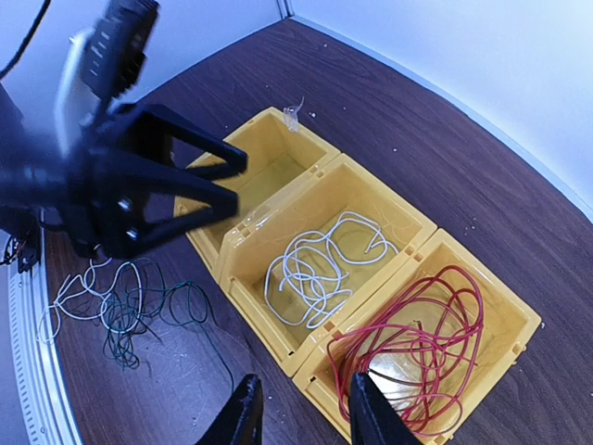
Forward gap along the tool axis between gripper tips and the yellow divided tray @ (340, 187) in mm?
248 millimeters
Find the left/right offset of the yellow divided tray @ (340, 187) relative to the tips of the gripper. I need it in mm.
Right 38 millimeters
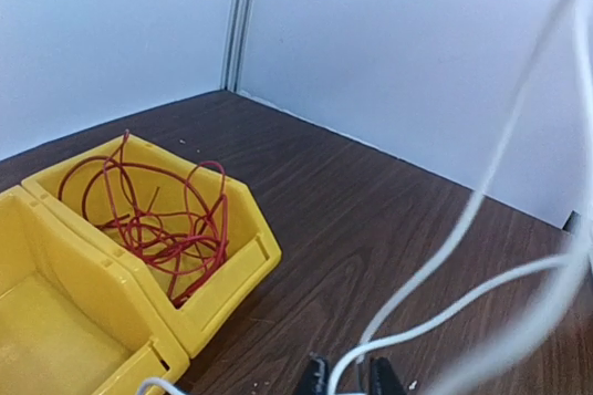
Forward gap along the tool axis between gripper tips and the yellow divided tray @ (74, 335) in mm?
71 millimeters
Find the left/right offset of the yellow divided tray @ (74, 335) relative to the tips of the gripper. I need it in mm.
Left 192 millimeters
